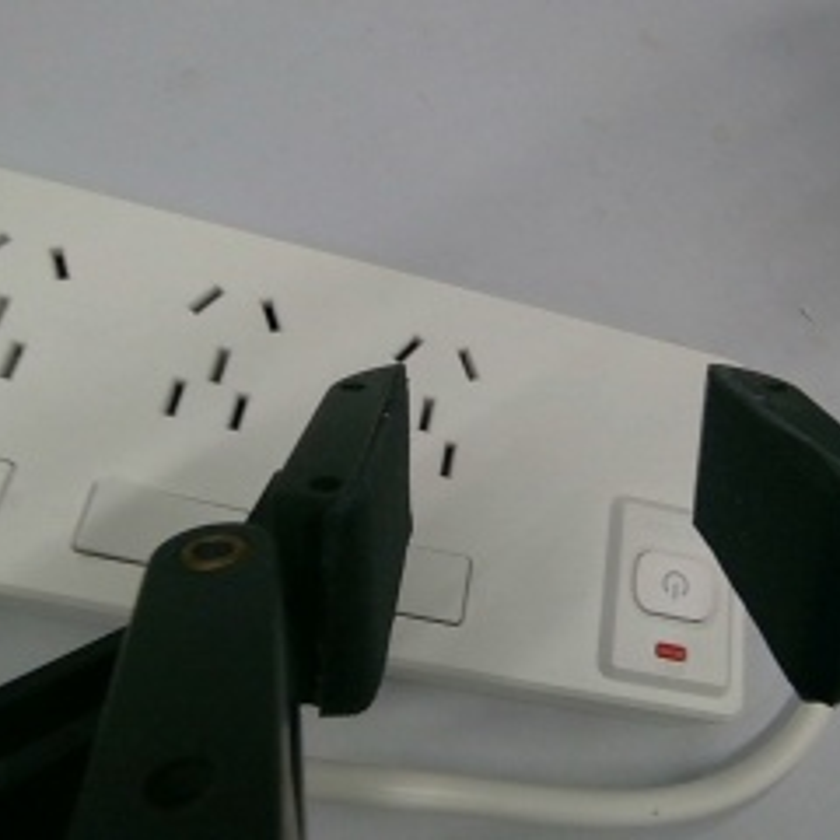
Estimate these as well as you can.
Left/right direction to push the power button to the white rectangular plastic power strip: left.
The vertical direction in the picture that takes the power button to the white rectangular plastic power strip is up.
